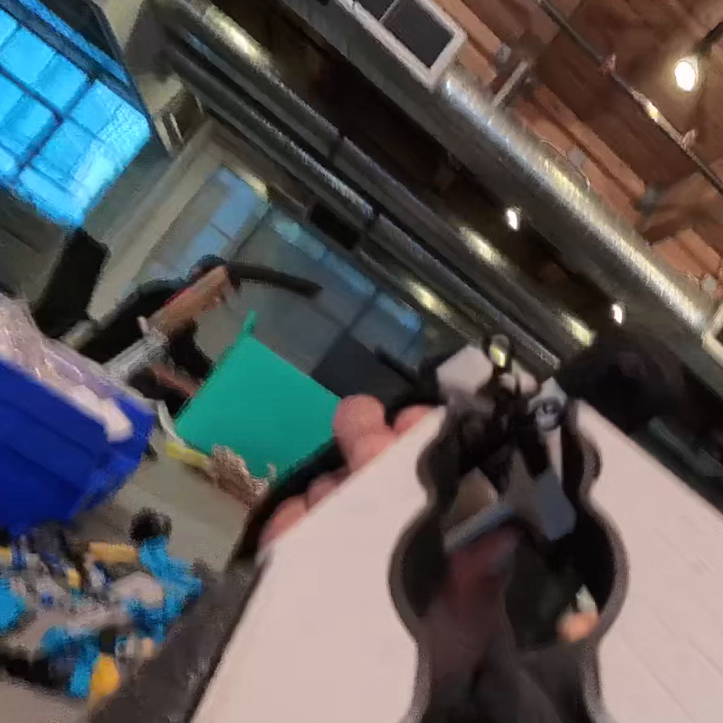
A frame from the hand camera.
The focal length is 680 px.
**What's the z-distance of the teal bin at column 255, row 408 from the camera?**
Around 60.7 in

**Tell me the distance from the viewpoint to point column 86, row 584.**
Around 19.5 in

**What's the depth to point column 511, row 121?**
Around 152.8 in

